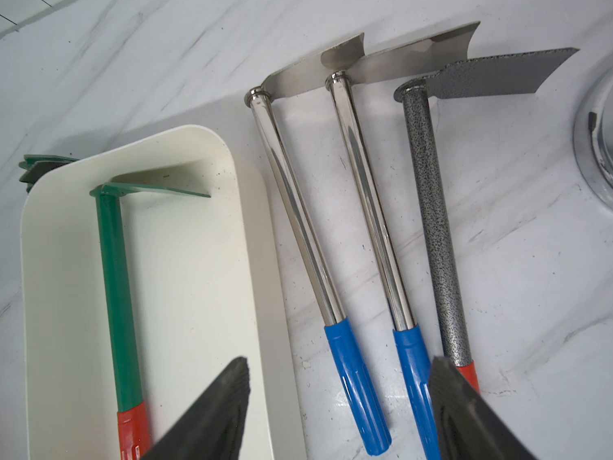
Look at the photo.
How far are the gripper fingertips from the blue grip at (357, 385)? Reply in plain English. Close to 18.3 cm.
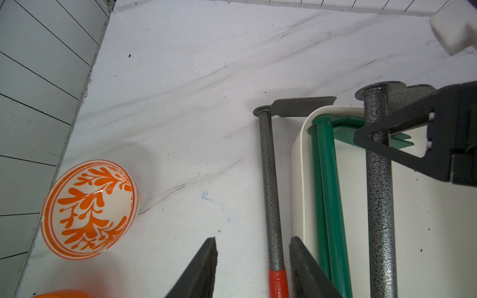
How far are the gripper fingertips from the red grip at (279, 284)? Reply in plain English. Close to 18.7 cm.
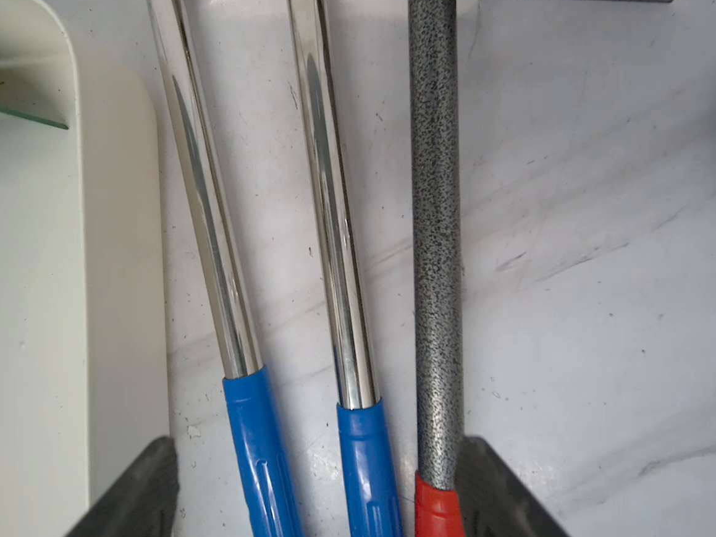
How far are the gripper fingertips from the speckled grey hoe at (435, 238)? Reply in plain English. Close to 12.1 cm.
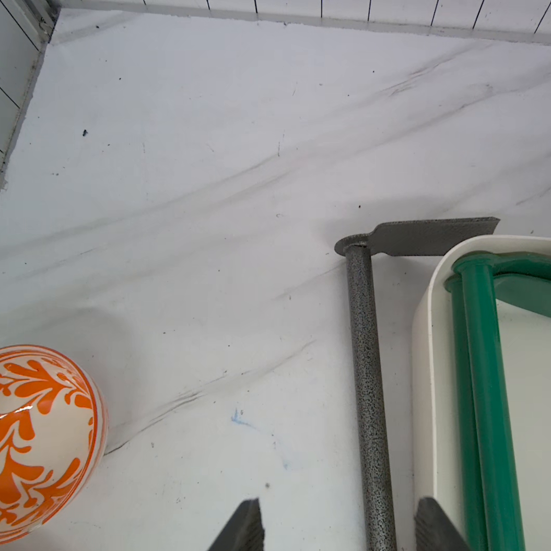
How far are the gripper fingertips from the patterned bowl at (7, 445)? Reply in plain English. Close to 28.1 cm.
